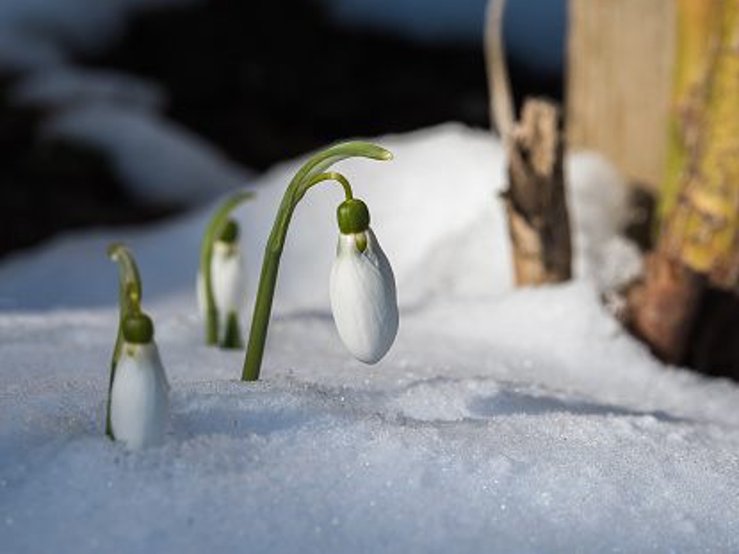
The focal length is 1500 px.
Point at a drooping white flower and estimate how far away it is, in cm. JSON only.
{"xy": [364, 294], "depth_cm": 24.4}
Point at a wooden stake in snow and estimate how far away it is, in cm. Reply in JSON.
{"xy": [538, 196], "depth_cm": 35.1}
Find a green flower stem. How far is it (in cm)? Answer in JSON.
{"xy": [280, 237], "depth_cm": 25.6}
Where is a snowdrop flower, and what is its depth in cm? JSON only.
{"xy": [348, 273], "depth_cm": 24.3}
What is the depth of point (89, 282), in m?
0.437
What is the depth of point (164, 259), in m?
0.445
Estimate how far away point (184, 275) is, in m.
0.432
